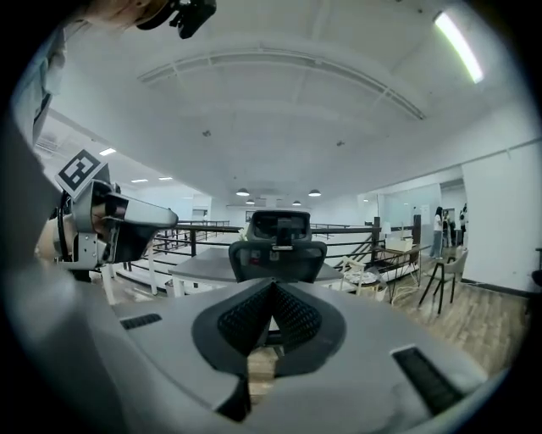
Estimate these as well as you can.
- the chair at (278, 247) z-depth: 0.555 metres.
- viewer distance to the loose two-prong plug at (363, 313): No loose two-prong plug in view.
- the spot at pixel (289, 274) distance from lens: 0.649 metres.
- the spot at pixel (254, 224) to the spot at pixel (262, 256) straight line: 0.164 metres.
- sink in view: No.
